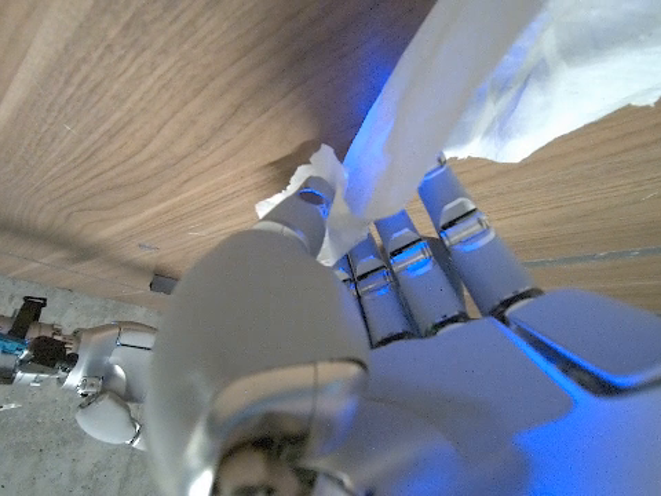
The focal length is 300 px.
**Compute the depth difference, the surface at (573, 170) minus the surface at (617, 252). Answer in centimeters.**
My estimate is -9.3 centimetres.

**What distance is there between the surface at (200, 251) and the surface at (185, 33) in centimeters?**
Just about 26.6 centimetres.

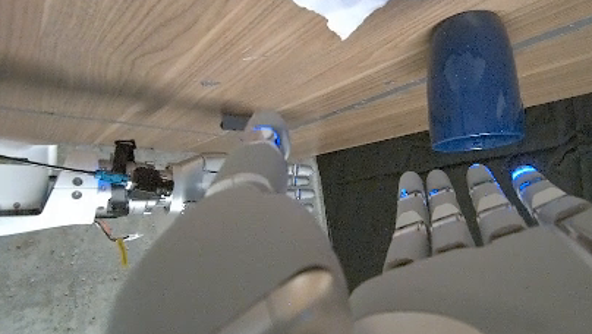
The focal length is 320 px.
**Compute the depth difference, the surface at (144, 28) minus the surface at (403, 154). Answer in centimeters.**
My estimate is -52.8 centimetres.

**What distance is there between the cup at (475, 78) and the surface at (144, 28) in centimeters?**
Just about 29.3 centimetres.

